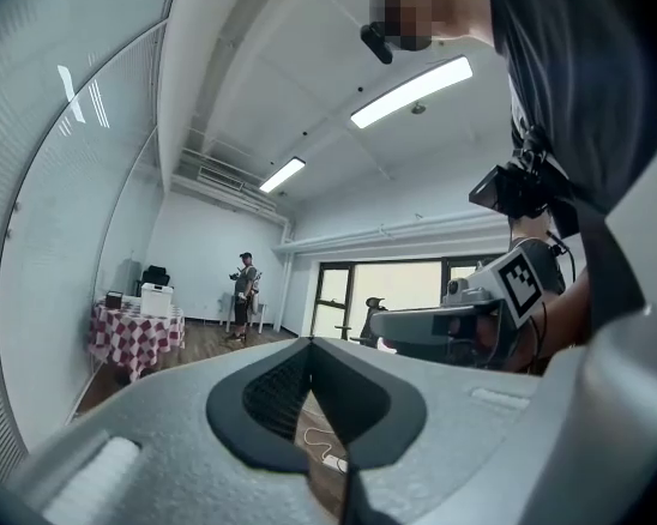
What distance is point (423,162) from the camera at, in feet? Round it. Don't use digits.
eight feet
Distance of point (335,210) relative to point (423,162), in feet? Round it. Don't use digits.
six feet
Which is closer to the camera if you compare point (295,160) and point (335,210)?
point (295,160)
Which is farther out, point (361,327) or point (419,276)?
point (361,327)
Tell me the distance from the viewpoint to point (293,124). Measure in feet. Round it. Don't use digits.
seven feet
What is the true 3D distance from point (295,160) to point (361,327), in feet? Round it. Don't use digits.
ten feet
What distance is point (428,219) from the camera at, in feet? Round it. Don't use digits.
six feet
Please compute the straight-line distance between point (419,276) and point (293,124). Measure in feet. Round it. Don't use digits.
ten feet
